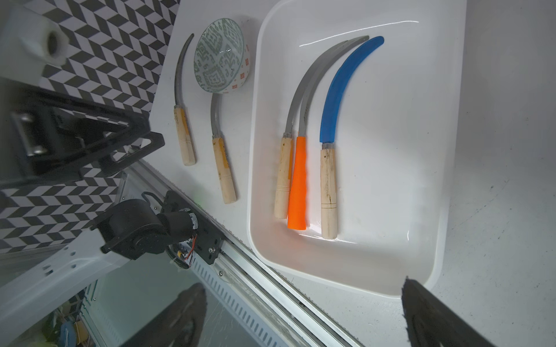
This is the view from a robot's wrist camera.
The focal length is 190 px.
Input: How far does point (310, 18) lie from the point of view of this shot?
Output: It's about 11.1 inches away.
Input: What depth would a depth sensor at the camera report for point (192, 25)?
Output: It's about 17.4 inches away.
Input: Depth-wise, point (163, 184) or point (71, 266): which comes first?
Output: Point (71, 266) is in front.
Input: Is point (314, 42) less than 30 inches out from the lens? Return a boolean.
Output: true
